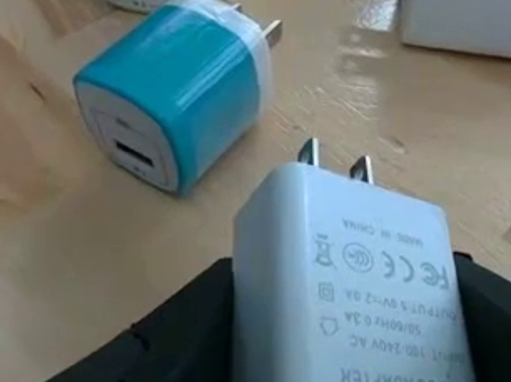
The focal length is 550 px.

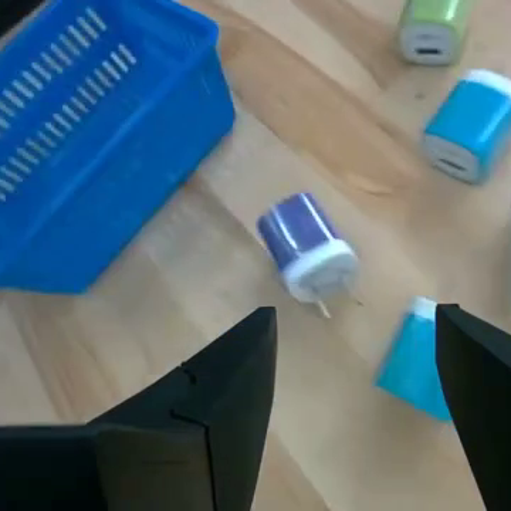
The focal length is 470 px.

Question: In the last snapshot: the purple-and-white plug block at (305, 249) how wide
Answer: The purple-and-white plug block at (305, 249): about 3 cm.

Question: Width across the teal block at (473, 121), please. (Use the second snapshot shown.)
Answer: Best guess: 3 cm.

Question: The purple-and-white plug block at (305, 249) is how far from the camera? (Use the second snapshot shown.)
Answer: Its depth is about 18 cm.

